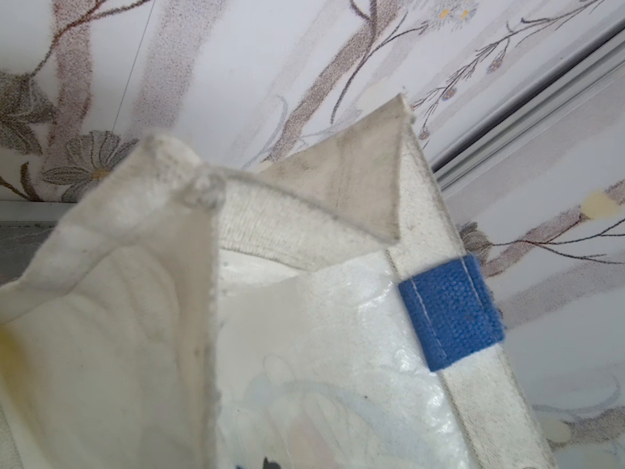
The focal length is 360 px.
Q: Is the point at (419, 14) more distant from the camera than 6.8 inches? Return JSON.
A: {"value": true}
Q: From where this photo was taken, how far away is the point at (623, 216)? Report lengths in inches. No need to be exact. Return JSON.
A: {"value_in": 23}
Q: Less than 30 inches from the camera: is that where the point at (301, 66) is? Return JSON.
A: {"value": true}
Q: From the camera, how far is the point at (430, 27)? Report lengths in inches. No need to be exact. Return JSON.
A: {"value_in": 17}
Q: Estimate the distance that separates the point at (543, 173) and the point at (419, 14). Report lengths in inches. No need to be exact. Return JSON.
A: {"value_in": 14}
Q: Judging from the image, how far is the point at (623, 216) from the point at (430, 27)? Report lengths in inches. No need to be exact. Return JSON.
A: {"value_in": 15}
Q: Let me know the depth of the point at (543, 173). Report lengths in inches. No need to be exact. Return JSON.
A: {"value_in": 25}
